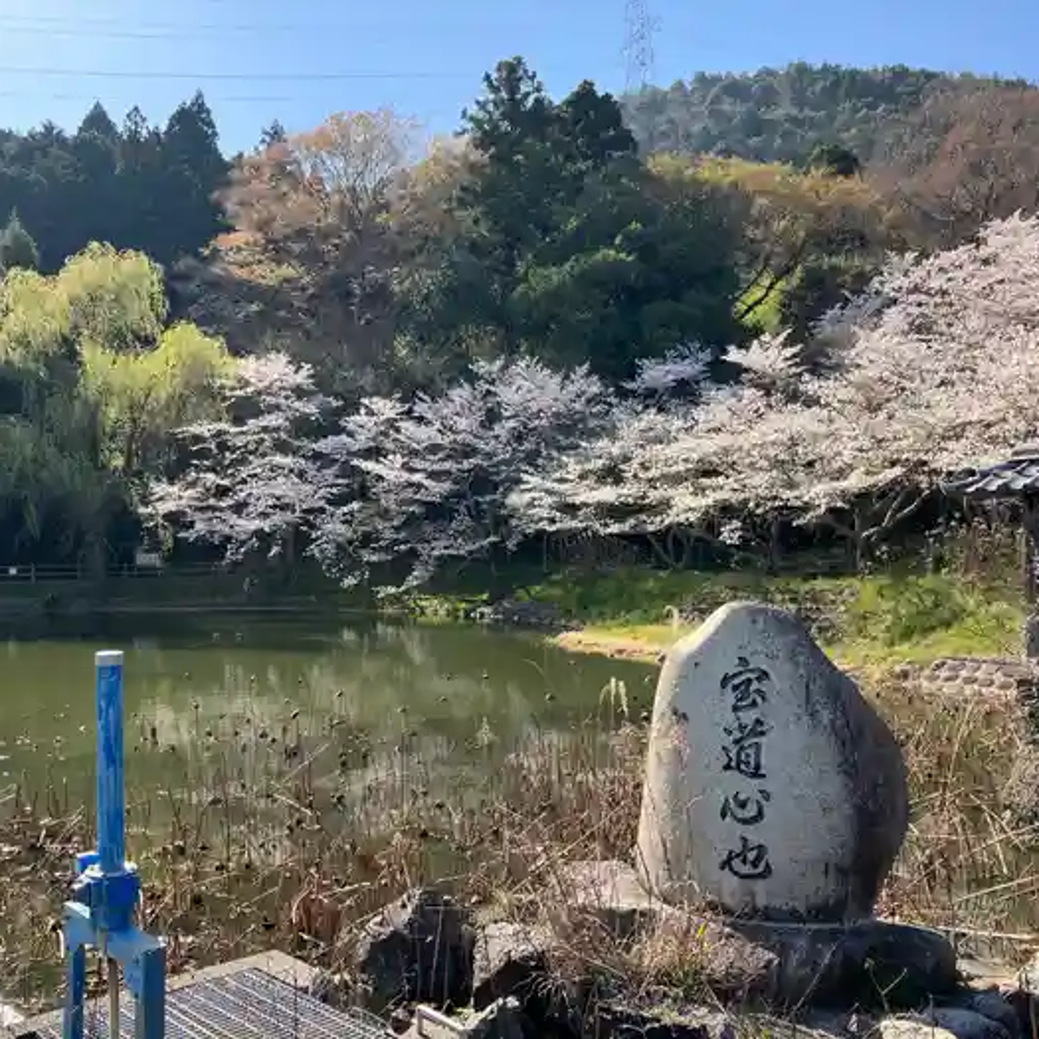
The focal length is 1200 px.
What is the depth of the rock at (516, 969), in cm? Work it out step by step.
Edge pixels: (489, 923), (488, 1004)
Physical size ≈ 25.3 cm
Size in pixels = √((489 - 488)² + (1004 - 923)²) = 81 px
Distance from the camera = focal length × physical size / size in pixels = 1200 × 25.3 / 81 = 374.8 cm
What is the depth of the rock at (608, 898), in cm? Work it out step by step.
Edge pixels: (555, 877), (661, 912)
Physical size ≈ 36.3 cm
Size in pixels = √((661 - 555)² + (912 - 877)²) = 112 px
Distance from the camera = focal length × physical size / size in pixels = 1200 × 36.3 / 112 = 388.9 cm
